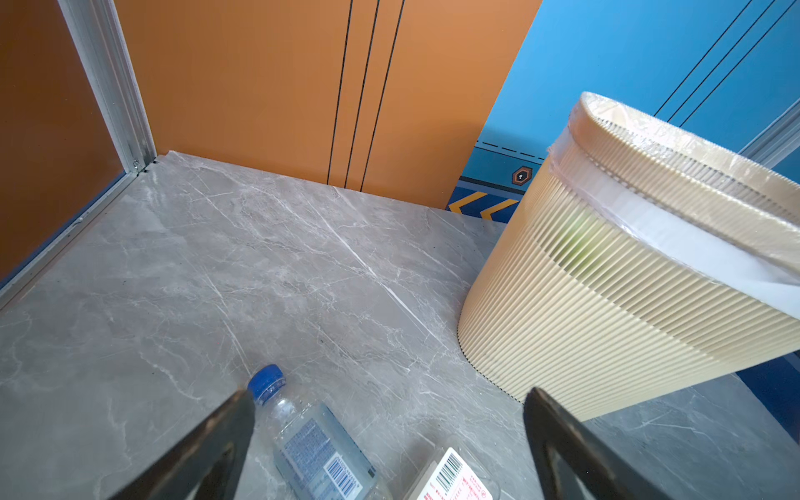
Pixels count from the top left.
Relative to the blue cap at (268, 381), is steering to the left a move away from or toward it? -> toward
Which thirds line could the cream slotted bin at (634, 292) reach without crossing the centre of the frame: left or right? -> right
